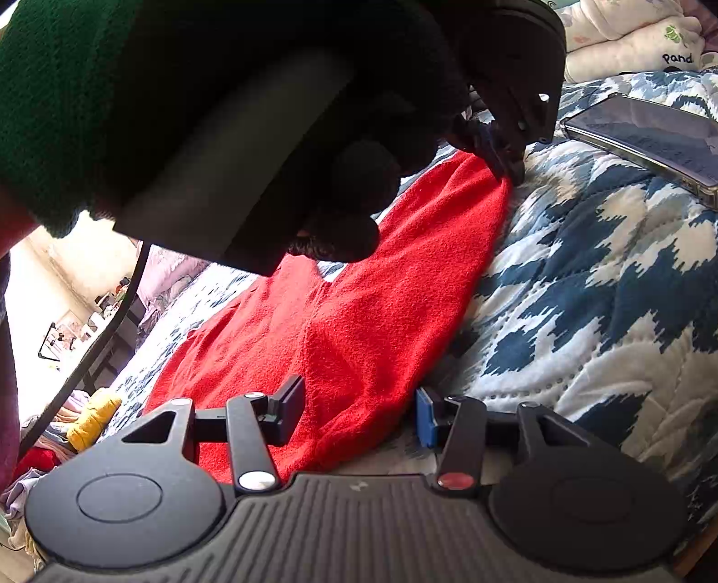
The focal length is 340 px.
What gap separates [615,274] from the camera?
10.9 centimetres

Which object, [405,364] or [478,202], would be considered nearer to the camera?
[405,364]

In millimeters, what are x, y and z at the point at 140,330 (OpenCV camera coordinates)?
(-1321, 223, 1732)

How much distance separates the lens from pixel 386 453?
0.13 metres

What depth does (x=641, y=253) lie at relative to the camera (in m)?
0.10

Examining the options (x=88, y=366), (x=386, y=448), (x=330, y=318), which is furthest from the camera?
(x=88, y=366)

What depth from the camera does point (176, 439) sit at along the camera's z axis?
0.06 m

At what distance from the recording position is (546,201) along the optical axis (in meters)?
0.17

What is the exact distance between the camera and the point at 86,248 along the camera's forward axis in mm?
1812

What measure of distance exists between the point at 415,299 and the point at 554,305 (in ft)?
0.25

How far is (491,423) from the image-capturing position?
84 mm

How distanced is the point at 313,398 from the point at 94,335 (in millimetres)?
1884

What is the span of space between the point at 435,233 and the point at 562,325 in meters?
0.12

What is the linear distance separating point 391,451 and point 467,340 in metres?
0.06

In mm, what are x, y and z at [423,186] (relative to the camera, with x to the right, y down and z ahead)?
(56, -91, 281)

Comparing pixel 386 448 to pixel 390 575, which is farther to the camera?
pixel 386 448

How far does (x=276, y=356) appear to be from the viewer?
24.1 cm

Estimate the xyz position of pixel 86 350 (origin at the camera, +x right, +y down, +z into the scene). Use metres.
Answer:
(-1.336, 0.273, 1.238)

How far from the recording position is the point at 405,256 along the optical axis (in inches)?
8.51

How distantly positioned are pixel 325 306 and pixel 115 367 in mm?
2466

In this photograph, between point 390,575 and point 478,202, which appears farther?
point 478,202

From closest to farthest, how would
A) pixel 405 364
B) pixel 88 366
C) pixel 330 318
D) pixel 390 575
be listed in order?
pixel 390 575 < pixel 405 364 < pixel 330 318 < pixel 88 366

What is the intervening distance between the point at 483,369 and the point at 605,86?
33.6cm
